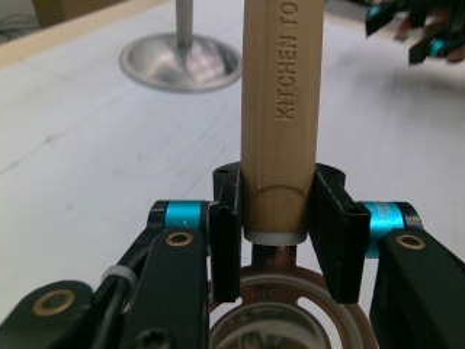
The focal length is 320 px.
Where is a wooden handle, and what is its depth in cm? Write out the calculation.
Pixel: (279, 109)
Edge pixels: (242, 121), (318, 123)
Span in pixels = sqrt((318 - 242)^2 + (123 - 121)^2) = 76 px
Actual span ≈ 2.2 cm
Distance = focal length * actual span / span in pixels = 320 * 2.2 / 76 = 9.3 cm
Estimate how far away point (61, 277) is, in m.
0.182
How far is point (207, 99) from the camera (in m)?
0.331
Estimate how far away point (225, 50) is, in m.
0.409
